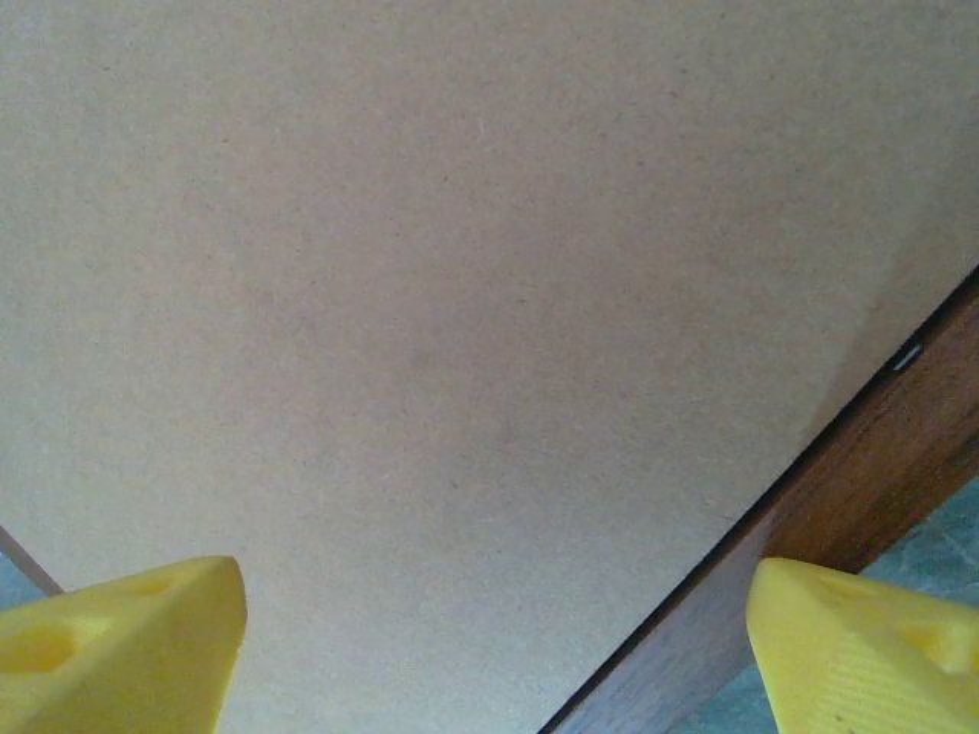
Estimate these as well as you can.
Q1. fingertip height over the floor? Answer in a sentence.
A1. I'd estimate 23 mm.

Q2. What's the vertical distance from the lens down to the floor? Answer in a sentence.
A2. It's 91 mm up.

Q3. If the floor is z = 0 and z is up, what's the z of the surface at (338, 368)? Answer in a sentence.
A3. Its height is 0 mm.

